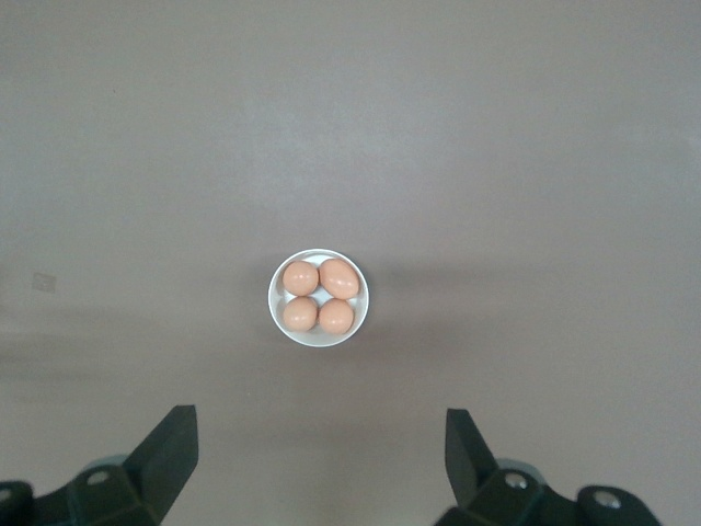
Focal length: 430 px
Estimate the true distance between the surface at (544, 482) and the surface at (262, 363).
=> Around 16.8 in, point to point.
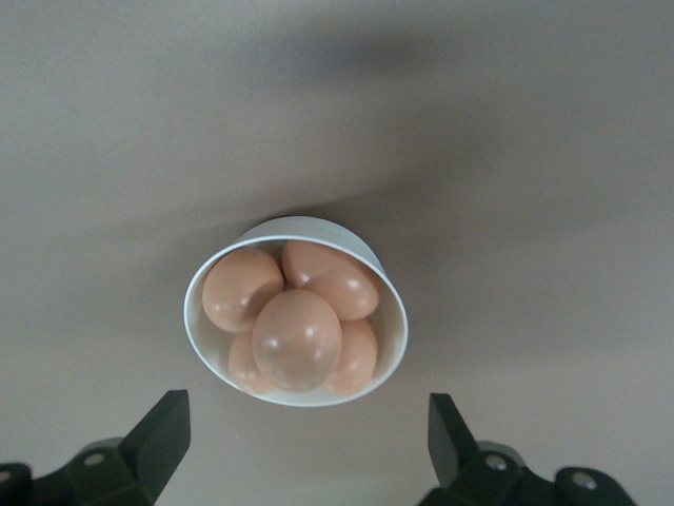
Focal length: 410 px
Estimate the true distance between the surface at (314, 34) and the surface at (54, 319).
=> Around 10.0 in, point to point.
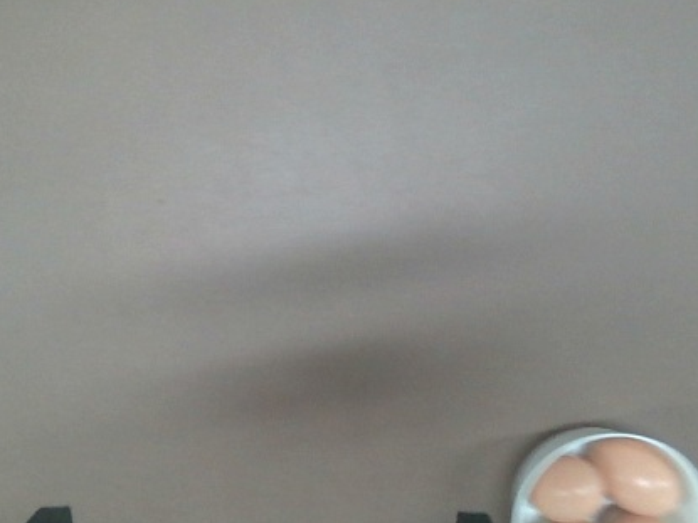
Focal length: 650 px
Estimate the true distance between the surface at (232, 9) and the surface at (379, 126).
=> Around 4.7 in, point to point.
